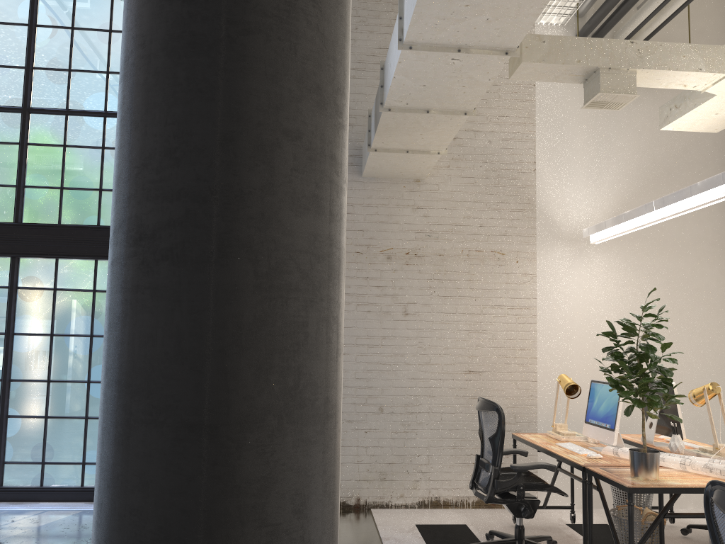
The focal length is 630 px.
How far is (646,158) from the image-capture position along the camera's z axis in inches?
240

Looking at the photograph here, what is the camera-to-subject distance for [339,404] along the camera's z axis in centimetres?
138

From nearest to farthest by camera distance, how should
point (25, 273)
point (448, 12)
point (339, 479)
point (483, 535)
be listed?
point (339, 479) → point (448, 12) → point (483, 535) → point (25, 273)

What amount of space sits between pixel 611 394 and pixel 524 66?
2.28 meters

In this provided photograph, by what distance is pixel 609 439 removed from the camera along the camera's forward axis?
13.9 feet

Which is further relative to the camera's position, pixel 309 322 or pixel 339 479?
pixel 339 479

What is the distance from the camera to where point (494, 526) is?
511cm

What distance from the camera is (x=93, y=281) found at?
5875 mm

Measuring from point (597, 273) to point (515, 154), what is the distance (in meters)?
1.37

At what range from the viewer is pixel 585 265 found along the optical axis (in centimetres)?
595

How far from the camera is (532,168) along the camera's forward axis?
6000mm

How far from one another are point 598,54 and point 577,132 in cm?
251

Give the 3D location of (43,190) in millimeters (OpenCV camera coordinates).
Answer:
(-3008, -856, 5920)

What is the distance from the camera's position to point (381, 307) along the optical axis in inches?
227

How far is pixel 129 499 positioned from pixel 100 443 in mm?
159

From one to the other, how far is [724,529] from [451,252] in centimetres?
409

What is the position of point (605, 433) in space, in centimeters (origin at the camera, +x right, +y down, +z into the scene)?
(168, 104, 433)

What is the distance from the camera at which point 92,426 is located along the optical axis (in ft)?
18.9

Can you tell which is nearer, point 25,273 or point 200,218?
point 200,218

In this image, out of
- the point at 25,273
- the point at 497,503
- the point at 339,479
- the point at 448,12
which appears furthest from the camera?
the point at 25,273

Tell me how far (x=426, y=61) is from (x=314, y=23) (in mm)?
2245

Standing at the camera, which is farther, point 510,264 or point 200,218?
point 510,264

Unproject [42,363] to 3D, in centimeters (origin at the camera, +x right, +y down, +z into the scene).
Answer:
(-294, 75, 577)
